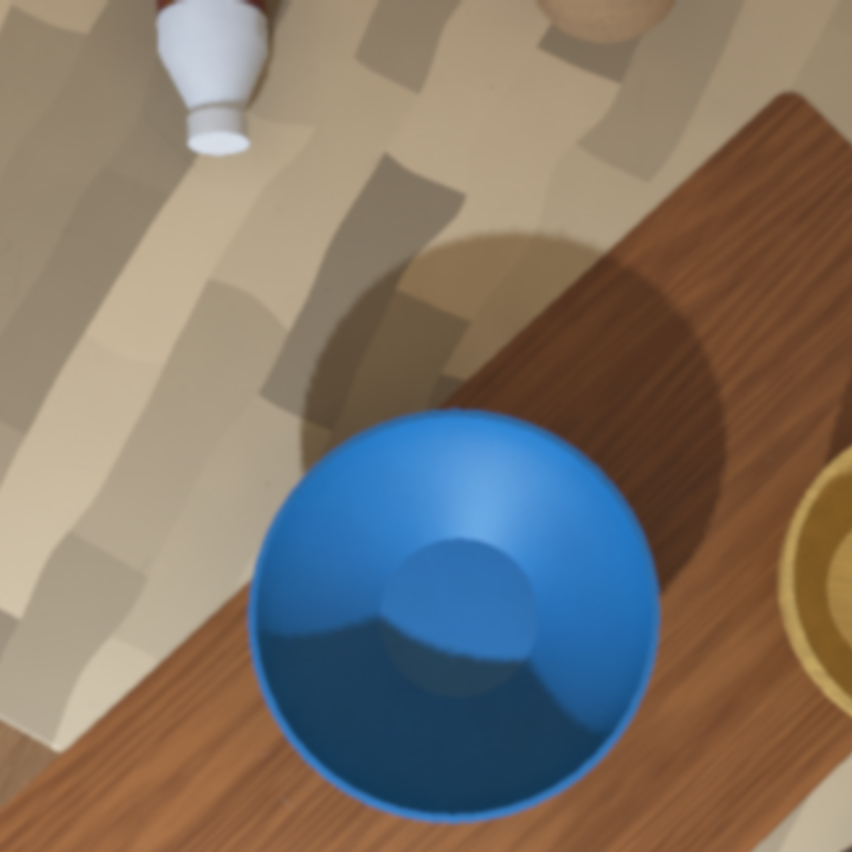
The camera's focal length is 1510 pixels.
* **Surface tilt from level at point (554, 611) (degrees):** 35°
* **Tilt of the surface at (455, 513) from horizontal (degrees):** 35°
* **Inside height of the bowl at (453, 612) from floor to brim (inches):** 1.9in
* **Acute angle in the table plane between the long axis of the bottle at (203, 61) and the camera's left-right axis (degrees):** 86°
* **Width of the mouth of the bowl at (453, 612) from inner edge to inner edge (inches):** 7.3in
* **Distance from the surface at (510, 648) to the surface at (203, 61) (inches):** 12.9in
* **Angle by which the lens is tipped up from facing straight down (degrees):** 11°
